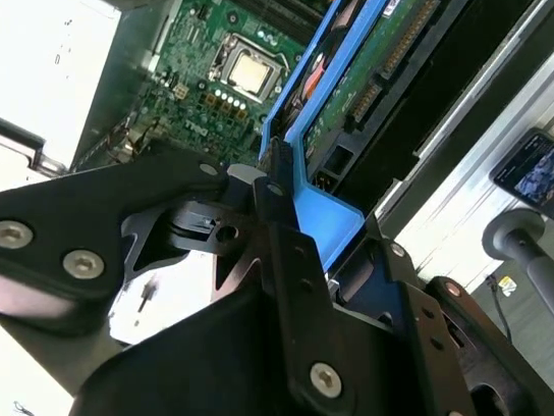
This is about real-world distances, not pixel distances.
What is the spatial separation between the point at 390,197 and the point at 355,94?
8.11 inches

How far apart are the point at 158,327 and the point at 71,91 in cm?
43.8

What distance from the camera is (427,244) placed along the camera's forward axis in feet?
1.793

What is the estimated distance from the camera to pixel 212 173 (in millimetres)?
108

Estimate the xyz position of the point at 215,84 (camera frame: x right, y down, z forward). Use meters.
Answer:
(-0.065, -0.130, 0.426)

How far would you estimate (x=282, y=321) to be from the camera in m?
0.070

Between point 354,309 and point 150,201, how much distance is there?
68 mm

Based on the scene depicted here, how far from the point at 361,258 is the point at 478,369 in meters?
0.045

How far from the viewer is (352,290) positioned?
0.125m

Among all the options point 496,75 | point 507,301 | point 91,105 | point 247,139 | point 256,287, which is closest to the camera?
point 256,287

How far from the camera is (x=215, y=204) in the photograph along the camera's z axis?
0.104 meters

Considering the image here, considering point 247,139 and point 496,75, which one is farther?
point 247,139

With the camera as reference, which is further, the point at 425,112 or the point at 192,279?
the point at 192,279

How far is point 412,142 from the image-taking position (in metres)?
0.127

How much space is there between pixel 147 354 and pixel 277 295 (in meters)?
0.025

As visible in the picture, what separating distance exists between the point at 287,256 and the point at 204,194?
0.029 m

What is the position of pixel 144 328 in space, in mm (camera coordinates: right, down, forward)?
(-209, 190, 636)

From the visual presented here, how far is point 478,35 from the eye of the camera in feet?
0.362

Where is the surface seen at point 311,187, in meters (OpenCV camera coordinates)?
(0.011, -0.007, 0.128)

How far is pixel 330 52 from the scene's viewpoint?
0.186m

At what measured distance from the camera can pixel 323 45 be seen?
0.210 metres

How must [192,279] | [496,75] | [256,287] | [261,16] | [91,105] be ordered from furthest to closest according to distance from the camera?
[192,279] → [261,16] → [91,105] → [496,75] → [256,287]

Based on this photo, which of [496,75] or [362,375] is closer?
[362,375]
